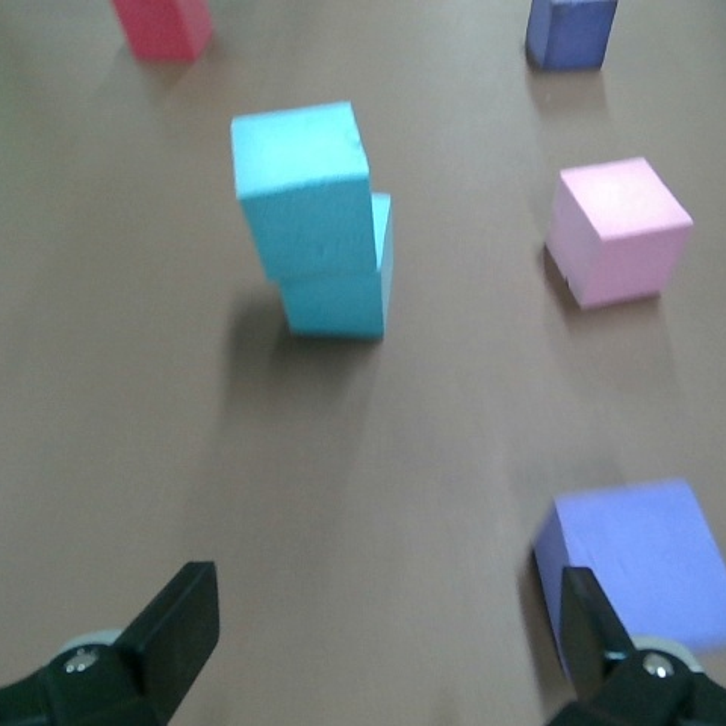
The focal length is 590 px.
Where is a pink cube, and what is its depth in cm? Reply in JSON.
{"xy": [619, 226], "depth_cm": 33.9}
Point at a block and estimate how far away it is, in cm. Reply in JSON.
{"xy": [303, 192], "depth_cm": 26.8}
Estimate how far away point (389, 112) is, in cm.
50.7
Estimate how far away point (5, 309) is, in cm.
37.3
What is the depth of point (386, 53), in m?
0.564
